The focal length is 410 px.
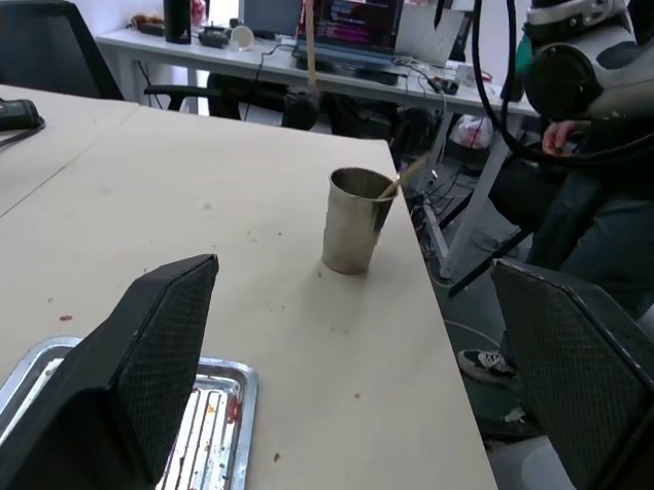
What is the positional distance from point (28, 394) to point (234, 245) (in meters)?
0.219

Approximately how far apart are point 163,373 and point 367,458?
0.757 ft

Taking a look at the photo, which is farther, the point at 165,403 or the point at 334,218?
the point at 334,218

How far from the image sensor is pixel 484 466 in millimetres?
270

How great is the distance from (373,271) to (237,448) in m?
0.224

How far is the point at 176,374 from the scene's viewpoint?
0.075 meters

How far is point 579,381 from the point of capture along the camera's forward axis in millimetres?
69

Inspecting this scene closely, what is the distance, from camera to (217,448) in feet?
0.811

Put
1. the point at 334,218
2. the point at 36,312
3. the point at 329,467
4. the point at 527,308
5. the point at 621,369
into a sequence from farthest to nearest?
the point at 334,218, the point at 36,312, the point at 329,467, the point at 527,308, the point at 621,369

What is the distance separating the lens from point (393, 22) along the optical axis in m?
1.325

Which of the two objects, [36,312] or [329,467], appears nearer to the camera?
[329,467]

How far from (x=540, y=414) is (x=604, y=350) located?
2.2 centimetres

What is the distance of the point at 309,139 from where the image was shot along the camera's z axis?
73.1cm

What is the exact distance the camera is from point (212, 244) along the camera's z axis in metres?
0.422

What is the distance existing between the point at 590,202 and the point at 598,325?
913 millimetres

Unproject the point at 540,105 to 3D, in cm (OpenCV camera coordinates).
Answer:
(17.8, -11.7, 33.8)

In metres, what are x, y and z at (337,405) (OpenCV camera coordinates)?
(0.007, 0.115, 0.289)

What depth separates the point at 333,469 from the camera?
25.1cm

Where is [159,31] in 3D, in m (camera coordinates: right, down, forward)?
(-0.553, -0.704, 1.320)

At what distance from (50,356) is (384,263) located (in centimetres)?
30.3

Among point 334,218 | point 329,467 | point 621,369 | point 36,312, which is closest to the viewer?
point 621,369

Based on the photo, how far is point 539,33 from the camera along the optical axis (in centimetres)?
32.8

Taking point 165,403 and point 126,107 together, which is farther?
point 126,107
